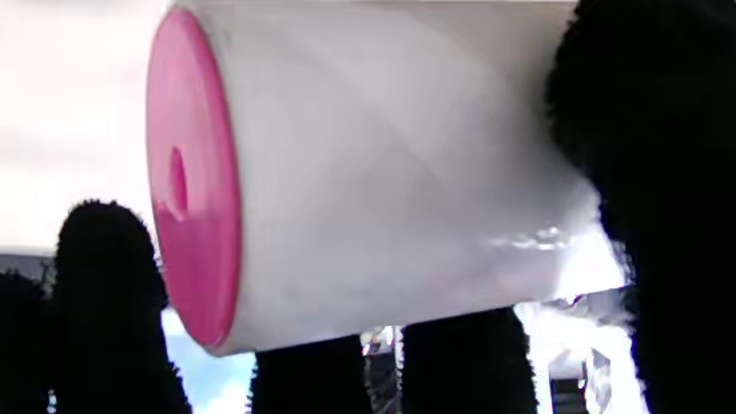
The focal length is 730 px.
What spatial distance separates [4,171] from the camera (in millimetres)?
276

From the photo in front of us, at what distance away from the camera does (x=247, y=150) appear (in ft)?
0.23

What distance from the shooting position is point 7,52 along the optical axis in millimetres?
163

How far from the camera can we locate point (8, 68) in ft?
0.56

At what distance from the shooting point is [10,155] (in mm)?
254

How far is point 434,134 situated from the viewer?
0.250 feet

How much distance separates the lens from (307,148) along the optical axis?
0.07 metres

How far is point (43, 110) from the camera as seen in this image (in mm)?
207
